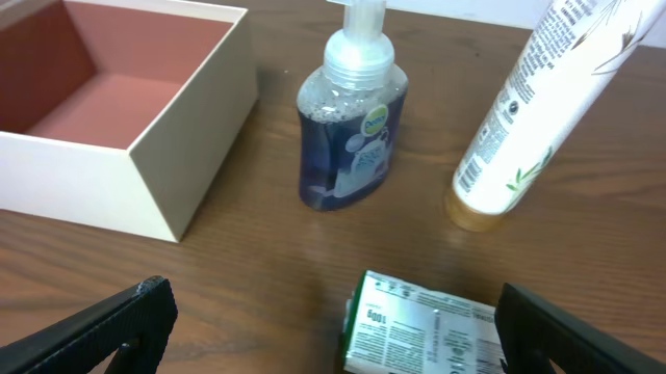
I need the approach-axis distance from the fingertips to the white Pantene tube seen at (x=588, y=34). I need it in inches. 3.6
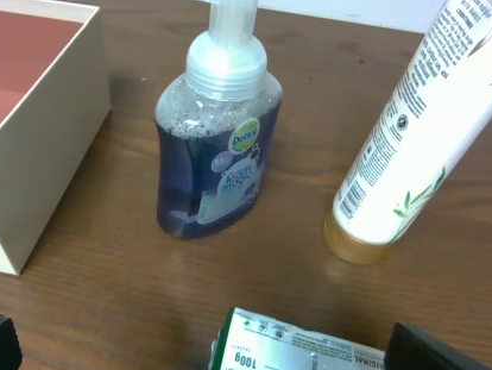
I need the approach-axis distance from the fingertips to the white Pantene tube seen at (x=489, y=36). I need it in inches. 3.6
